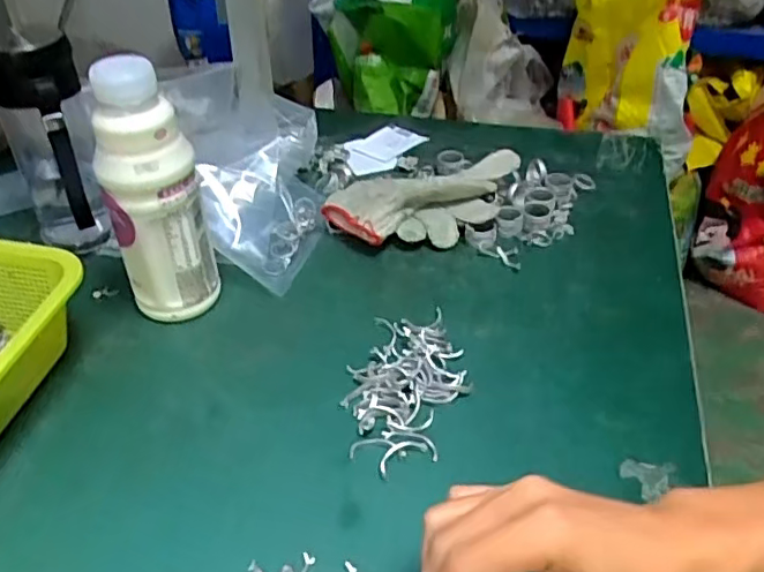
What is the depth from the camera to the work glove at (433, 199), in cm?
63.0
